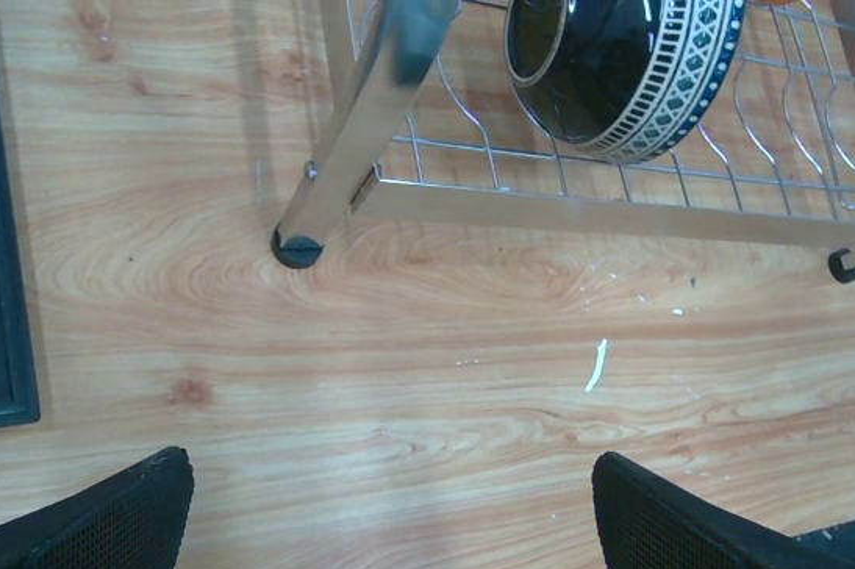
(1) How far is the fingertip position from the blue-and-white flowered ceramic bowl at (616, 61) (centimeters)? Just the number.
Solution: 20.5
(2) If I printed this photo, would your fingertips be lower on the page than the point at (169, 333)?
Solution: yes
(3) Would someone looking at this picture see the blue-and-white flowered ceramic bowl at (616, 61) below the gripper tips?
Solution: no
